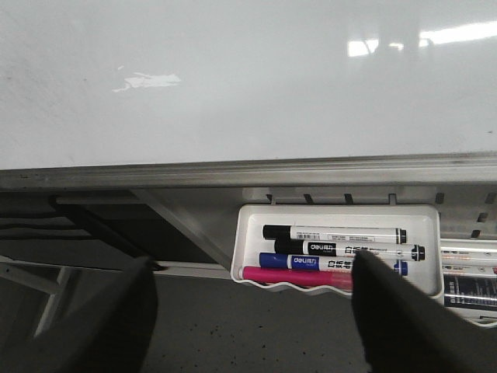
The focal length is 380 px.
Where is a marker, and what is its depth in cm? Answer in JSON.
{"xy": [272, 232], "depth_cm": 41.2}
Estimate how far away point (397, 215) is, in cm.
37.5
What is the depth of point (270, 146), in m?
0.26
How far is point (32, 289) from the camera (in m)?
1.25
